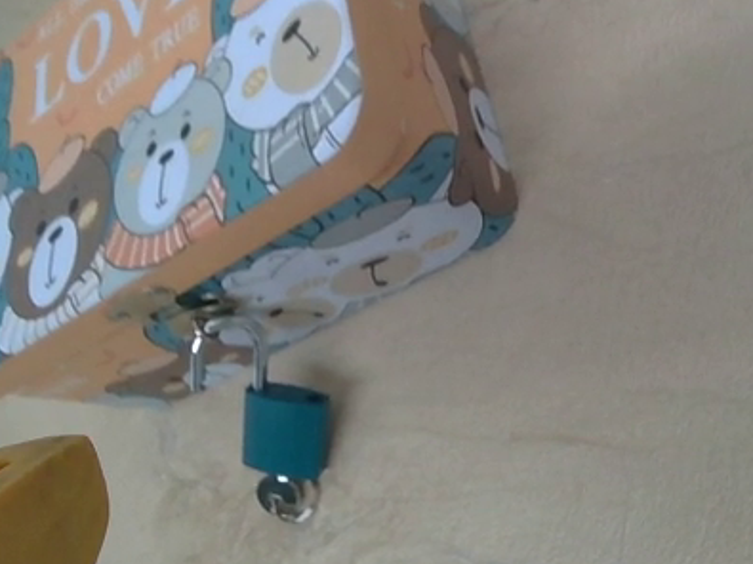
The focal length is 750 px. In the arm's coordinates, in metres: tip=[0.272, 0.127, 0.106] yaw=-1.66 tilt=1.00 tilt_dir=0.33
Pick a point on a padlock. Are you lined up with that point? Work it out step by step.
Padlock: at (284, 435)
Spot straight below the gripper: (709, 498)
Offset right in the image ≈ -0.115 m
Offset up in the image ≈ 0.017 m
Image right, in the arm's axes = (cos(yaw), sin(yaw)) = (cos(-1.66), sin(-1.66)) = (-0.089, -0.996)
Image up, in the arm's axes = (-sin(yaw), cos(yaw)) = (0.996, -0.089)
Move = offset right × image right + offset up × image up = -0.115 × (-0.089, -0.996) + 0.017 × (0.996, -0.089) = (0.027, 0.113) m
New position = tip + move = (0.272, 0.127) + (0.027, 0.113) = (0.299, 0.240) m
Distance to move = √(0.027² + 0.113²) = 0.116 m
Lined up (within 0.02 m)? 0.116 ≥ 0.02, so no
